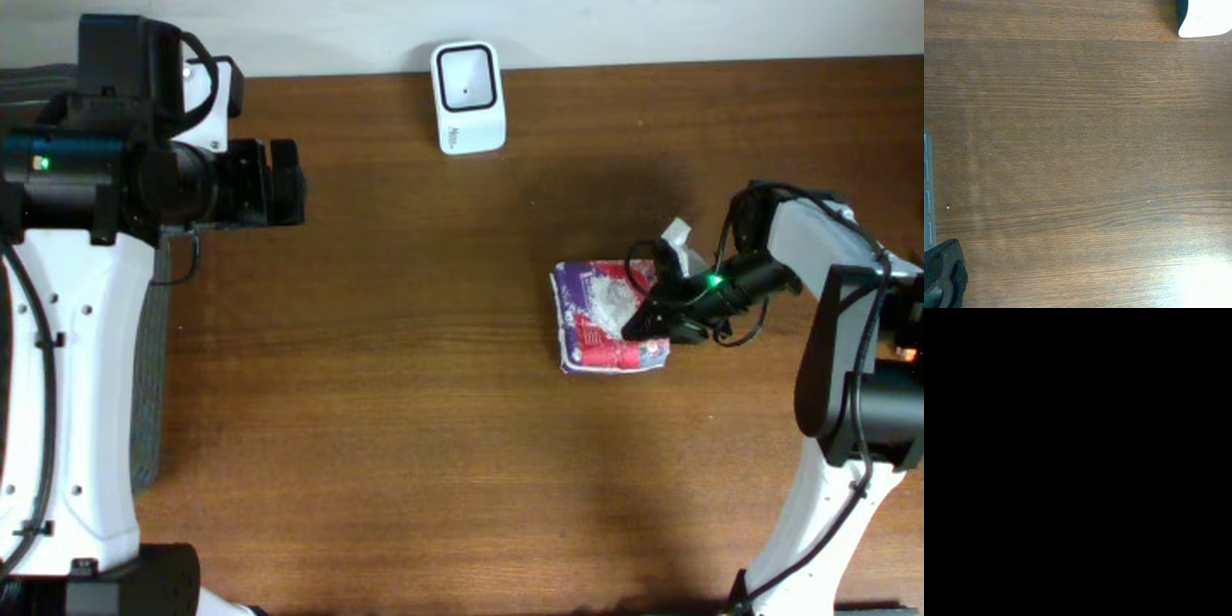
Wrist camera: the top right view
(1) depth from camera for the spot at pixel [928, 112]
[centimeters]
Solution: 39.4
(2) How long would a straight line from the spot at pixel [928, 112] to the spot at pixel [1036, 98] be? [centimeters]
Solution: 14.5
(3) Tell me how far it is between the spot at pixel [1115, 279] and the spot at pixel [1184, 78]. [centimeters]
Solution: 31.6
